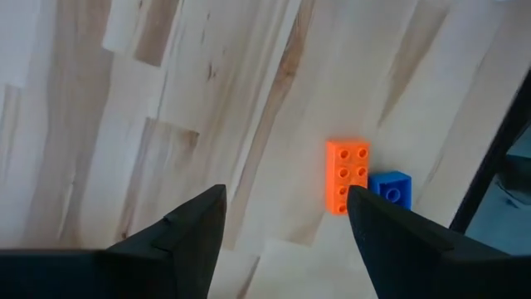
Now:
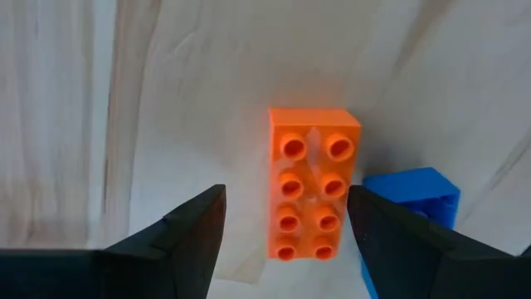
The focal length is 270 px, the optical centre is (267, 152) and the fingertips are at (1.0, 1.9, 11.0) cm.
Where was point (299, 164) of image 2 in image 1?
[346, 163]
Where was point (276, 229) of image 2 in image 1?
[338, 195]
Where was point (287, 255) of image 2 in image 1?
[343, 210]
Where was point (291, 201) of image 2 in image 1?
[344, 180]
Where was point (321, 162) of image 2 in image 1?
[355, 160]
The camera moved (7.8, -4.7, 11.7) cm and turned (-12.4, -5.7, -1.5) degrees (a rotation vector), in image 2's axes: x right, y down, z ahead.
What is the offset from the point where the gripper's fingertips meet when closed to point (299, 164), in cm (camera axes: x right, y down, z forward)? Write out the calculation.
Match in image 1: (346, 163)
Lens distortion: small
With the camera's turn undone = (346, 163) rotated by (12.4, 5.7, 1.5) degrees = (378, 106)
Disparity in x = 378 − 299 = 79 px
Pixels from centre = 378 − 267 = 111 px
Depth = (focal length × move right − pixels from centre × move ahead) ÷ disparity = (270 × 7.8 − 111 × 11.7) ÷ 79 = (2106 − 1298.7) ÷ 79 = 807.3 ÷ 79 = 10.2 cm
Right of the camera = (x − centre x) × depth ÷ focal length = (299 − 267) × 10.2 ÷ 270 = 1.2 cm
Down from the camera = (y − centre y) × depth ÷ focal length = (164 − 152) × 10.2 ÷ 270 = 0.5 cm
From the fingertips = (right, down, depth) − fingertips = (1.2, 0.5, 10.2) − (1.0, 1.9, 11.0) = (0.2, -1.4, -0.8) cm
Is that point where the fingertips would close? maybe
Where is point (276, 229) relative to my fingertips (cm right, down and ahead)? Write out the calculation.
Match in image 1: (338, 195)
Lens distortion: small
With the camera's turn undone = (338, 195) rotated by (12.4, 5.7, 1.5) degrees = (366, 139)
Disparity in x = 366 − 276 = 90 px
Pixels from centre = 366 − 267 = 99 px
Depth = (focal length × move right − pixels from centre × move ahead) ÷ disparity = (270 × 7.8 − 99 × 11.7) ÷ 90 = (2106 − 1158.3) ÷ 90 = 947.7 ÷ 90 = 10.5 cm
Right of the camera = (x − centre x) × depth ÷ focal length = (276 − 267) × 10.5 ÷ 270 = 0.3 cm
Down from the camera = (y − centre y) × depth ÷ focal length = (229 − 152) × 10.5 ÷ 270 = 3.0 cm
From the fingertips = (right, down, depth) − fingertips = (0.3, 3.0, 10.5) − (1.0, 1.9, 11.0) = (-0.7, 1.1, -0.5) cm
Is that point where the fingertips would close? yes
